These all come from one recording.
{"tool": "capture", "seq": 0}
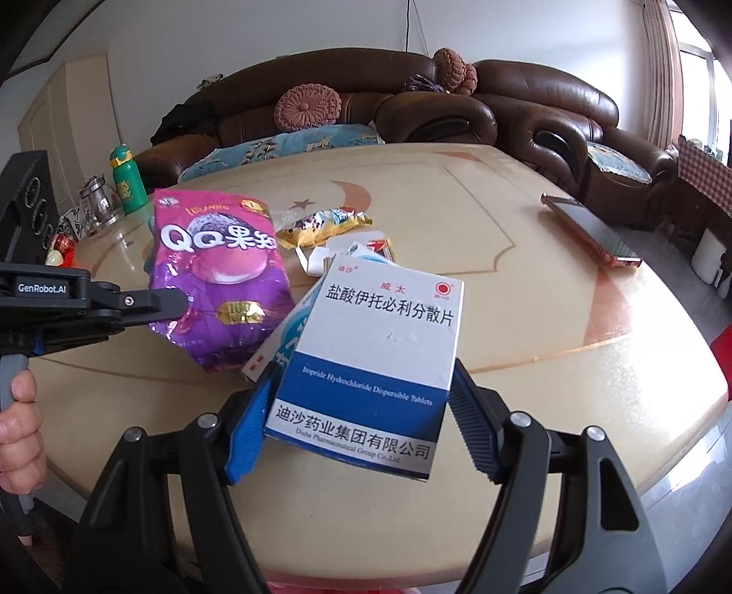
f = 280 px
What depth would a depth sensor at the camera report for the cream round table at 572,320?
about 0.186 metres
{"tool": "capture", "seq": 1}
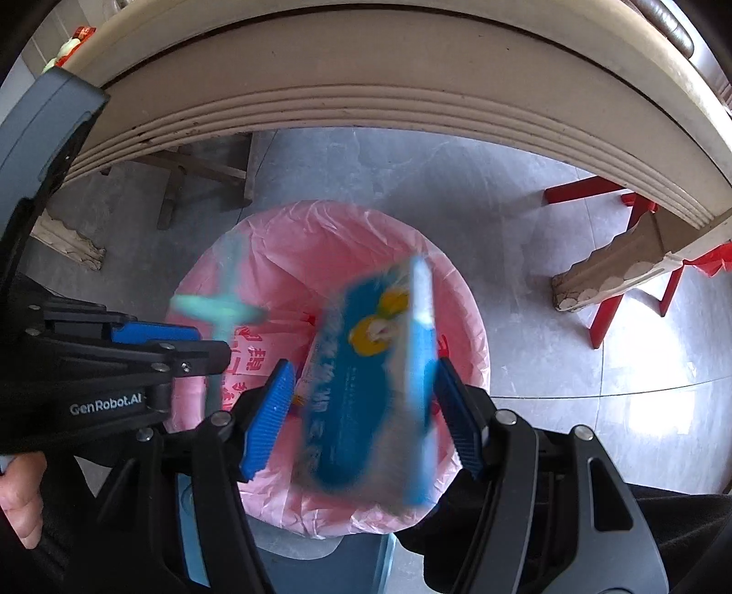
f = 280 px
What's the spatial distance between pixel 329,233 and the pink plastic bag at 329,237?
about 0.005 metres
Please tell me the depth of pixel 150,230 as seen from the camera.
about 0.538 metres
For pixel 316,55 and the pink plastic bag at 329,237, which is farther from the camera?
the pink plastic bag at 329,237
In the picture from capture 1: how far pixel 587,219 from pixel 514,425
about 0.690 metres
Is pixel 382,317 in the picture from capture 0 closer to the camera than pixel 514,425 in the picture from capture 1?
no
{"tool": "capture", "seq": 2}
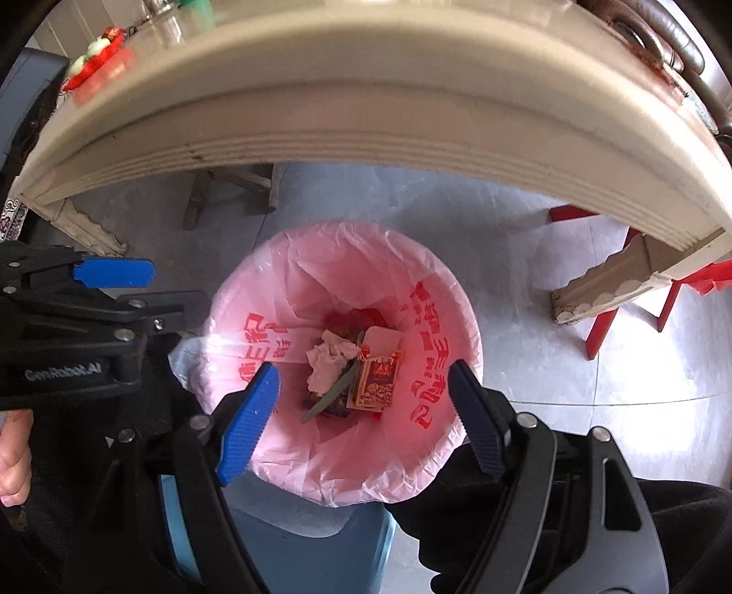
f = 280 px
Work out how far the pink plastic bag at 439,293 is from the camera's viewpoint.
about 0.254 metres
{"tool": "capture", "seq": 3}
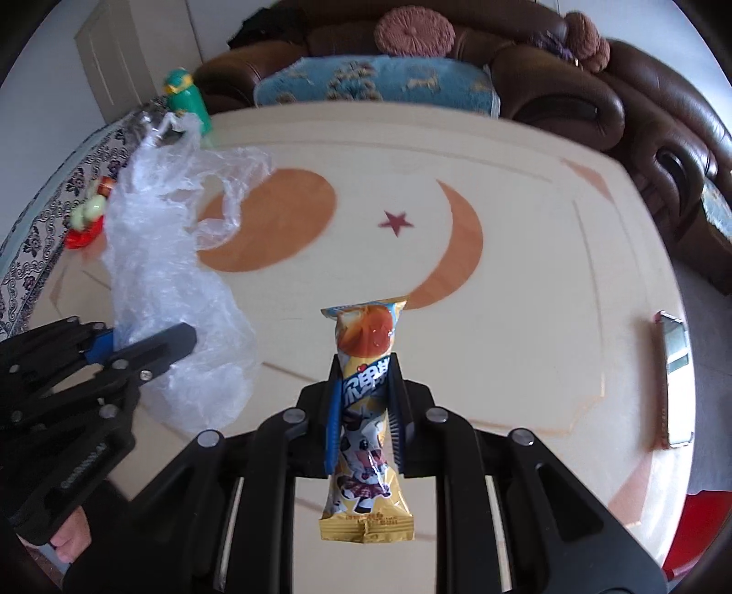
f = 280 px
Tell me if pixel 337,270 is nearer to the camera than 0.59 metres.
yes
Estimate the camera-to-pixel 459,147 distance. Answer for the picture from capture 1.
about 0.560 metres
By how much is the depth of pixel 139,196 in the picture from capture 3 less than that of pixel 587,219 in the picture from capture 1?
0.407 metres
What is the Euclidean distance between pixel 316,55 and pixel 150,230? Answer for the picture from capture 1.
about 0.690 metres
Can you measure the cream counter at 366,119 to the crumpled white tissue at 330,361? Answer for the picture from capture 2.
about 0.319 metres
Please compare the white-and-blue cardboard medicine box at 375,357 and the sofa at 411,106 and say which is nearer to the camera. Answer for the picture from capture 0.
the white-and-blue cardboard medicine box
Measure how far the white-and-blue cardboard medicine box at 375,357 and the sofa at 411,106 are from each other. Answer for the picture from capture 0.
about 1.129 metres
